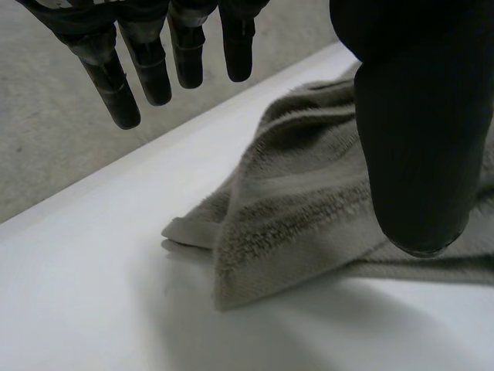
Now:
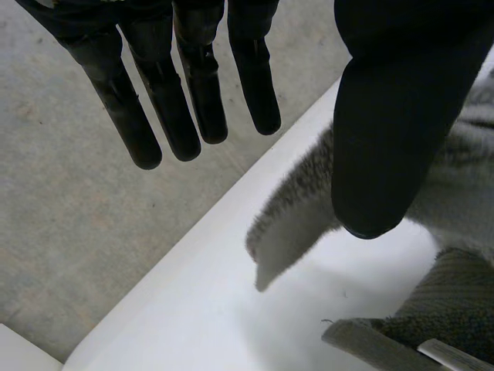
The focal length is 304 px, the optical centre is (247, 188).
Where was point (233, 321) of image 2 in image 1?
[34, 305]
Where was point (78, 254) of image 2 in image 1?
out of view
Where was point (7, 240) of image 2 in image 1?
out of view
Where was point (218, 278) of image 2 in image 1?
[53, 248]
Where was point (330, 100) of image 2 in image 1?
[257, 91]
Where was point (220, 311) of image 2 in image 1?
[29, 288]
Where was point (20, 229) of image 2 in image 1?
out of view
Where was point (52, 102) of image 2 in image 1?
out of view
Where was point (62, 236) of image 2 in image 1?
out of view
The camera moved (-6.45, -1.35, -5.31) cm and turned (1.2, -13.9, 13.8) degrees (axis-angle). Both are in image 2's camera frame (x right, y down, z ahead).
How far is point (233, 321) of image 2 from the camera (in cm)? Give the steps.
Same point in image 1: (34, 305)
Lens distortion: small
Without the rotation = (34, 305) rotated by (-1.2, 13.9, -13.8) degrees = (157, 333)
Disparity in x = 157 - 233 = -76 px
Pixels from centre = 157 - 247 = -90 px
Depth = (focal length · move right - pixels from centre · move ahead) / disparity = (304 · (-6.45) - (-90) · (-5.31)) / (-76) = (-1960.8 - 477.9) / (-76) = -2438.7 / (-76) = 32.1 cm
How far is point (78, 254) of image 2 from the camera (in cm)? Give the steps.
Same point in image 1: out of view, so can't triangulate
Estimated depth ≈ 64.1 cm
